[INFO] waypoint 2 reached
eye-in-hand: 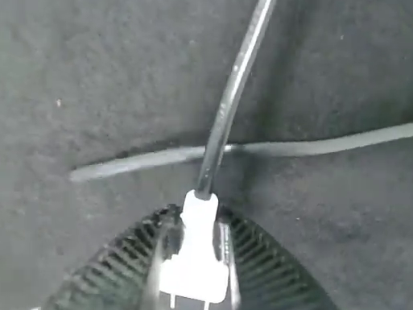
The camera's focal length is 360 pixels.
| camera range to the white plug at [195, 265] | 124 mm. |
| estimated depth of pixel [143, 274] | 94 mm. |
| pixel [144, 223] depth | 114 mm. |
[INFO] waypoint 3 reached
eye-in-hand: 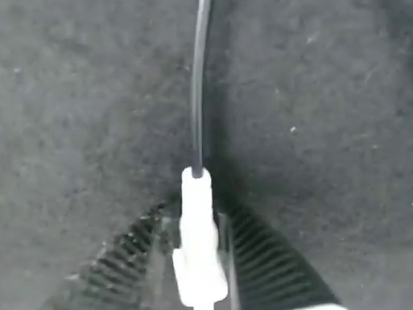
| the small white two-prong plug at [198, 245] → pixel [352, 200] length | 50 mm. |
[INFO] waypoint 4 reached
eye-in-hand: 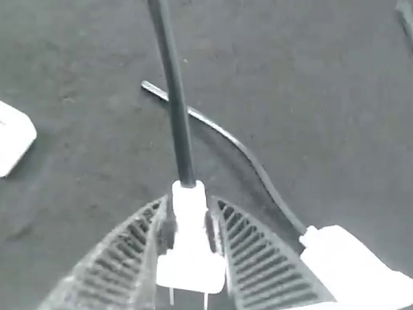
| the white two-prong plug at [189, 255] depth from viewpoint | 121 mm. |
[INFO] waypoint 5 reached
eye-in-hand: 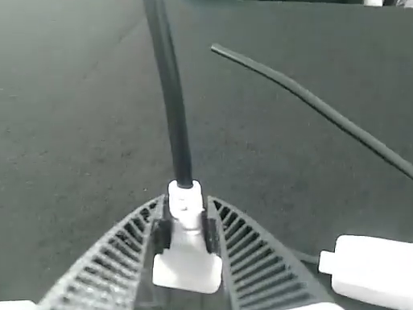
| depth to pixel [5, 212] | 272 mm. |
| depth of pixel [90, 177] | 280 mm. |
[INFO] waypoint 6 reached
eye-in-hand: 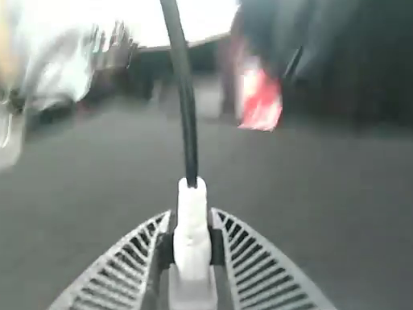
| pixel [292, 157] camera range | 401 mm. |
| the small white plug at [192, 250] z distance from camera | 118 mm. |
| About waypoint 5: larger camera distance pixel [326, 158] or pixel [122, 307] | Pixel [326, 158]. |
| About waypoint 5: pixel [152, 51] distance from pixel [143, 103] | 87 mm. |
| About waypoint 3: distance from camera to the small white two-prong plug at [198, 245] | 116 mm. |
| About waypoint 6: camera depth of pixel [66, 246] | 313 mm. |
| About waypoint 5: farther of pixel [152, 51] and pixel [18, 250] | Pixel [152, 51]. |
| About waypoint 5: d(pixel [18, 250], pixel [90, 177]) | 68 mm. |
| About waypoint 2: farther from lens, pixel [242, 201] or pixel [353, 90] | Pixel [242, 201]. |
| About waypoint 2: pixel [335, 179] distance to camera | 144 mm. |
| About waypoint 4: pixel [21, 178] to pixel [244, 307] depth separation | 100 mm. |
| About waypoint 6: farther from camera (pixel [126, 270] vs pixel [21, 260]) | Pixel [21, 260]. |
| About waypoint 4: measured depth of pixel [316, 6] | 271 mm. |
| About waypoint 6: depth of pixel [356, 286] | 228 mm. |
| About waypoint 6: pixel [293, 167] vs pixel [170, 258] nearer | Pixel [170, 258]. |
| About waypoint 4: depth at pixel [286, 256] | 97 mm. |
